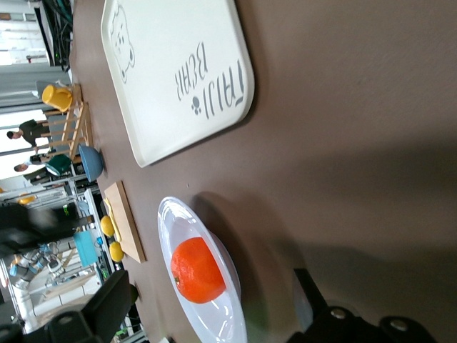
Centering the tool tip on the orange seen at (196, 271) calls for a sideways translation of 25 mm to the left.
The remaining forward travel before the fingers are even with the plate seen at (216, 321) is 186 mm.
The approach depth from the fingertips to the orange seen at (196, 271) is about 126 mm.
In the gripper's frame, the plate seen at (216, 321) sits relative to its pointing line, up or down, at 161 mm down.
